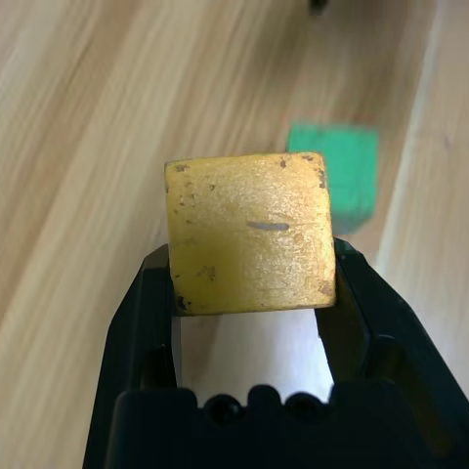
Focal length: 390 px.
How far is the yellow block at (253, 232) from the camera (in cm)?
10.4
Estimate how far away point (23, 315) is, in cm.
25.8
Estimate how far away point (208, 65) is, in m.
0.293
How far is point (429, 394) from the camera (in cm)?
7.0
